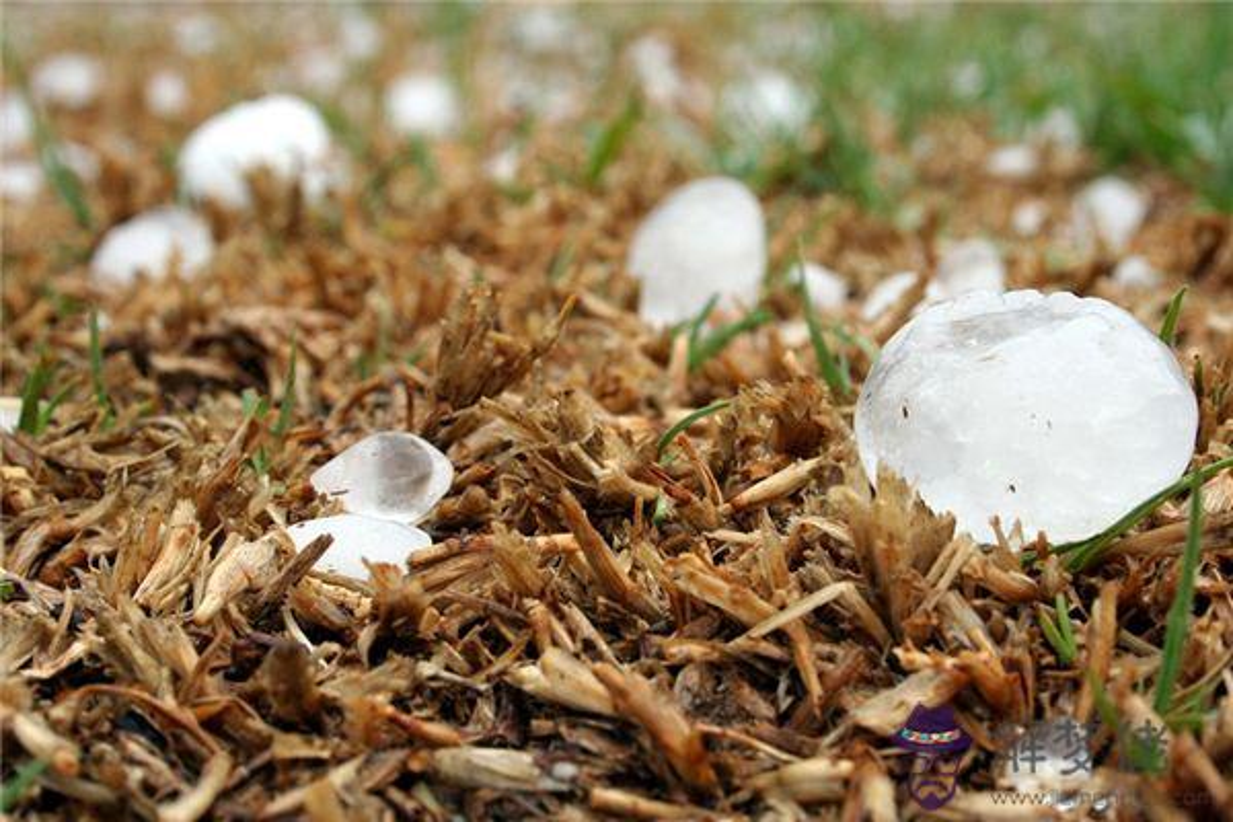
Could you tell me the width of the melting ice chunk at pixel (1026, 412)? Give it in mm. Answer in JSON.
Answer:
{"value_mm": 41}
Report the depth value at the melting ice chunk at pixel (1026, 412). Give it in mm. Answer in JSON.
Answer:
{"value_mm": 255}
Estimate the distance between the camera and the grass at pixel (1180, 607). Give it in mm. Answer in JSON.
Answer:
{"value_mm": 234}
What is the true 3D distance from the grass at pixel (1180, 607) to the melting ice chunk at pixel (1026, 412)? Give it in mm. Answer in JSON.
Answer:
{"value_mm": 33}
